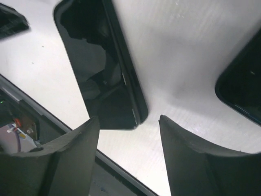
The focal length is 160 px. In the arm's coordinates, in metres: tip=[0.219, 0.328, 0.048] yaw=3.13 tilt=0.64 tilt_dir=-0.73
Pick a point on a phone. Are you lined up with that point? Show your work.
Phone: at (96, 69)
Where the gripper would land, going straight down: (144, 104)
Gap right in the image ≈ -0.057 m
Gap up in the image ≈ 0.032 m
Image right, in the arm's axes = (cos(yaw), sin(yaw)) = (cos(3.13), sin(3.13)) = (-1.000, 0.012)
Image up, in the arm's axes = (-sin(yaw), cos(yaw)) = (-0.012, -1.000)
Move = gap right × image right + gap up × image up = -0.057 × (-1.000, 0.012) + 0.032 × (-0.012, -1.000) = (0.057, -0.033) m
New position = tip + move = (0.219, 0.328) + (0.057, -0.033) = (0.276, 0.295) m
Distance to move = √(0.057² + (-0.033)²) = 0.066 m
Lined up (within 0.02 m)? 0.066 ≥ 0.02, so no
